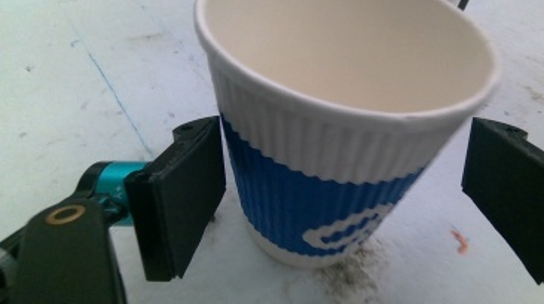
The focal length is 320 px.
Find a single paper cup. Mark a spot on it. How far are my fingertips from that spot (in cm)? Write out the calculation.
Where the fingertips would meet: pixel (342, 152), depth ≈ 11.4 cm
Single paper cup: pixel (335, 138), depth ≈ 6.7 cm
Forward = object depth − fingertip depth = 6.7 − 11.4 = -4.7 cm
Right of the fingertips ≈ -0.5 cm
Down from the fingertips ≈ -0.6 cm
Distance = √(forward² + right² + down²) = √((-4.7)² + (-0.5)² + (-0.6)²) = 4.8 cm
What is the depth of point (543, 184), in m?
0.070
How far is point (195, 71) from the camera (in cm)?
21.2
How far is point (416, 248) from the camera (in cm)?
14.1
